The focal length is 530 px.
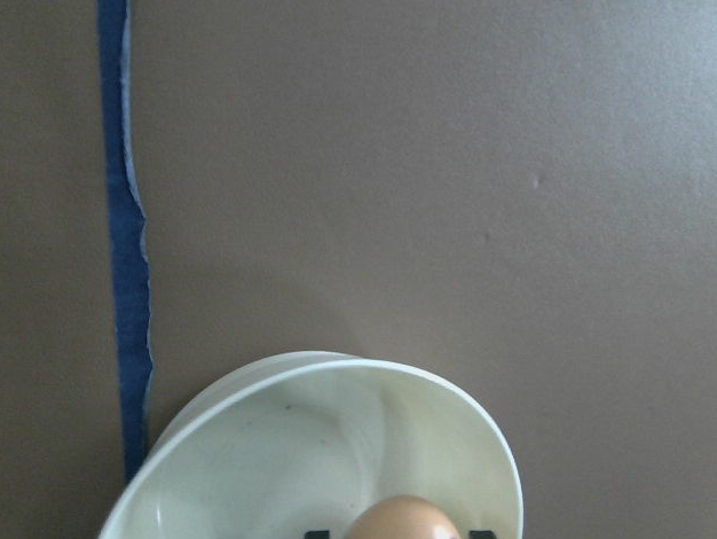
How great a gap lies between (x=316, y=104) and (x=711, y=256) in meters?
0.193

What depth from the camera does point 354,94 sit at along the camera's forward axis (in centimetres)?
17.0

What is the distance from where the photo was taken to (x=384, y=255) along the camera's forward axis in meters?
0.182

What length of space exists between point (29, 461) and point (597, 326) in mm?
209

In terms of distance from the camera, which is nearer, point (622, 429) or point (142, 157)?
point (142, 157)

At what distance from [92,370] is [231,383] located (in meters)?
0.040

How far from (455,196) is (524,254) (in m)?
0.038

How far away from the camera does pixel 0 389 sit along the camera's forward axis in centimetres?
14.8

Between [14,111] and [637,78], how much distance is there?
21.3cm

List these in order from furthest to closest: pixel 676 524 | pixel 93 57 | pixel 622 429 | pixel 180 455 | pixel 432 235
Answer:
pixel 676 524 → pixel 622 429 → pixel 432 235 → pixel 180 455 → pixel 93 57

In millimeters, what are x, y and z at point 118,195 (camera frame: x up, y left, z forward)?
(21, 68, 151)

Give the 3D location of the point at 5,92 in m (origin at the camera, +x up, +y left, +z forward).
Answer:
(0.046, 0.091, 0.137)

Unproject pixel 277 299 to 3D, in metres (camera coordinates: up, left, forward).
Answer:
(-0.010, 0.026, 0.172)

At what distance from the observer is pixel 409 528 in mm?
156

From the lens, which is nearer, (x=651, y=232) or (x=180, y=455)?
(x=180, y=455)

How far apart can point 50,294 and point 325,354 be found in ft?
0.275

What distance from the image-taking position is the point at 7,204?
14.2 centimetres

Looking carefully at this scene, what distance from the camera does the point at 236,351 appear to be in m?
0.170

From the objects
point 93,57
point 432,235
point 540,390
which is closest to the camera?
point 93,57

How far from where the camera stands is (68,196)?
0.146 metres

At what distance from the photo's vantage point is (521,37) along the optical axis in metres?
0.187

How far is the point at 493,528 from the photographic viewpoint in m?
0.199

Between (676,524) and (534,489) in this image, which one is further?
(676,524)
